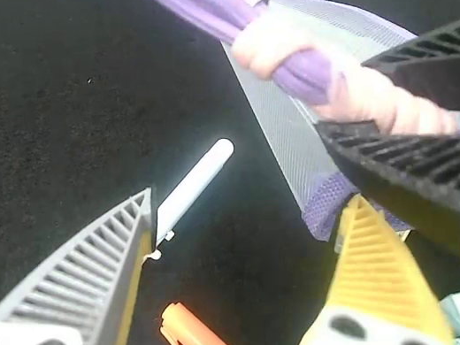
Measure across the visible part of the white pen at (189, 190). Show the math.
True span ~ 1.4 cm
Opposite edges: (179, 183), (198, 197)
Apparent span = sqrt((198 - 179)**2 + (197 - 183)**2) = 24 px
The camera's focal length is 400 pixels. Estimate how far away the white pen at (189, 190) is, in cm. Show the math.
Depth = focal length * true span / apparent span = 400 * 1.4 / 24 = 23.3 cm
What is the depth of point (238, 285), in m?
0.198
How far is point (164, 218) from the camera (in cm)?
21.9
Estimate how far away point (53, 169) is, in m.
0.244
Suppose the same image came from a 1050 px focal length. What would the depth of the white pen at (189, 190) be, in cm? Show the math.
Depth = focal length * true span / apparent span = 1050 * 1.4 / 24 = 61.2 cm
